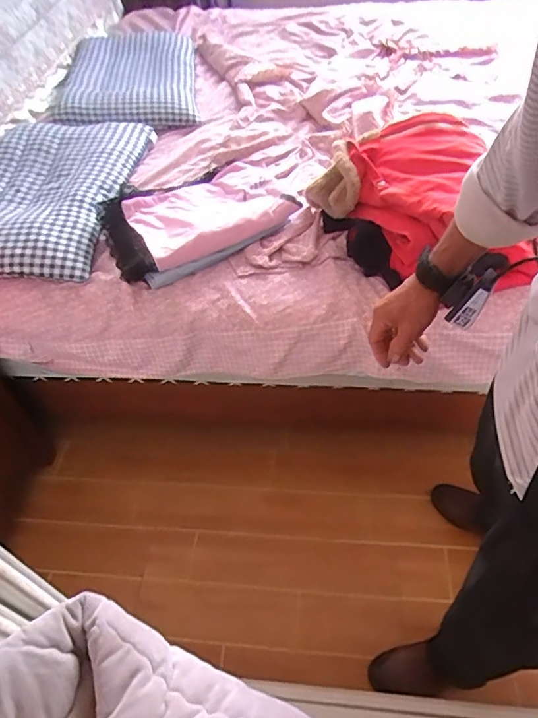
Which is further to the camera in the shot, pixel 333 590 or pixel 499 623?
pixel 333 590

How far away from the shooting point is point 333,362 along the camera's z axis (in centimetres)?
104.1

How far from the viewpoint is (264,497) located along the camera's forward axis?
4.451 feet

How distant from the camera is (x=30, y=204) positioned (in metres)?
1.114

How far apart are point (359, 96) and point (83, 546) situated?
55.46 inches

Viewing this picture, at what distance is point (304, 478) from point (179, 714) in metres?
0.940

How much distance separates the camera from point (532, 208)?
1.587 feet

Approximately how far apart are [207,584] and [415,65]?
160.7 cm

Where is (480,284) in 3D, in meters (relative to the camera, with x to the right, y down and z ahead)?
(0.232, -0.082, 0.560)

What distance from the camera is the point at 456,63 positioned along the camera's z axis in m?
1.562

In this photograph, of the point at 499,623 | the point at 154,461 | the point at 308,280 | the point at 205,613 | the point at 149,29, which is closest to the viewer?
the point at 499,623

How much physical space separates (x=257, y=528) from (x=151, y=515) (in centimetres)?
27.5

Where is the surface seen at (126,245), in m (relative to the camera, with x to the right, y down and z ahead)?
(-0.321, -0.256, 1.149)

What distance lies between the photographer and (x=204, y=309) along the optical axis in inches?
40.59

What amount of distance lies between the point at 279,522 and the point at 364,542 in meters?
0.222

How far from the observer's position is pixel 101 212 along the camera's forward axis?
3.696ft

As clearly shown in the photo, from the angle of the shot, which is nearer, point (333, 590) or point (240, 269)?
point (240, 269)

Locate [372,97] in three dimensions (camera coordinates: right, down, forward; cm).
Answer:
(28.8, -73.0, 142.6)

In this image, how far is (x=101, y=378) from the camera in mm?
1201

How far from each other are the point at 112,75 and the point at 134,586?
1457 mm

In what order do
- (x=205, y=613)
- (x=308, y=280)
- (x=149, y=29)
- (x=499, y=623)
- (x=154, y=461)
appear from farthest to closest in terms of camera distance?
(x=149, y=29)
(x=154, y=461)
(x=205, y=613)
(x=308, y=280)
(x=499, y=623)

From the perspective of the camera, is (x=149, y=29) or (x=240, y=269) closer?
(x=240, y=269)

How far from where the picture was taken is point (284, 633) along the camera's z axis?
3.778ft
